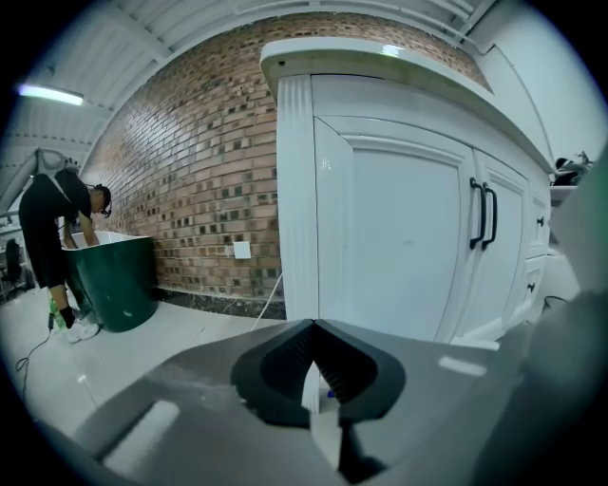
the point at column 192, row 306 depth from viewpoint: 795 millimeters
camera depth of the point at column 174, row 243: 735 millimeters
more remote of the point at column 234, row 127 and the point at column 367, row 210: the point at column 234, row 127
estimated 3D distance, the point at column 174, row 243 to the point at column 256, row 179: 704 millimeters
far object the point at column 225, row 266 vs the point at column 332, row 183: the point at column 225, row 266
lens-to-point at column 256, row 179 distance: 615 millimeters
